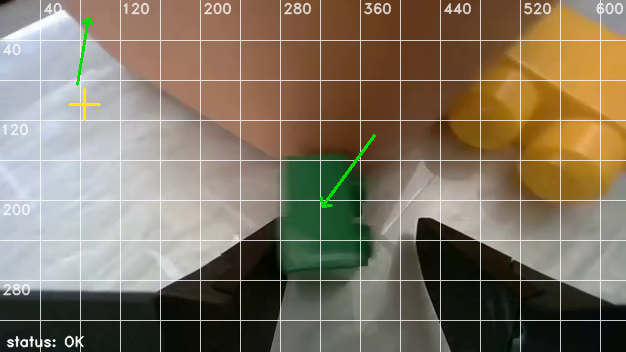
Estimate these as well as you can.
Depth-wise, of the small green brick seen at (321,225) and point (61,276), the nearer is the small green brick seen at (321,225).
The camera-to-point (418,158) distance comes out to 136 mm.
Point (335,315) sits 111 mm from the camera.
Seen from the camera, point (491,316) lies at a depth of 66 mm.
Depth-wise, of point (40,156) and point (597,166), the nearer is point (597,166).
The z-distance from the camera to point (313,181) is 87 mm.
